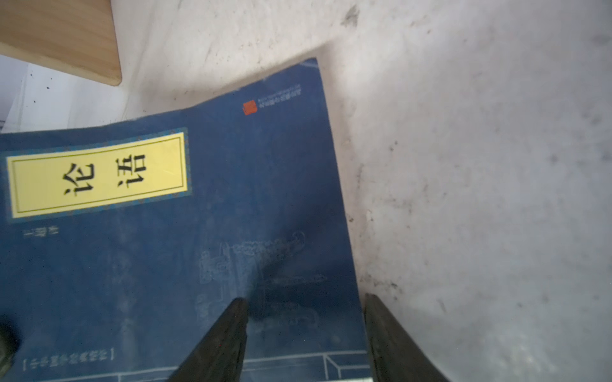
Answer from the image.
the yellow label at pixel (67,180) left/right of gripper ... left
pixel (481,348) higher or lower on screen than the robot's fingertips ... lower
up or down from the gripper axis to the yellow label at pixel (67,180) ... up
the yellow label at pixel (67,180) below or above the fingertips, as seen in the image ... above
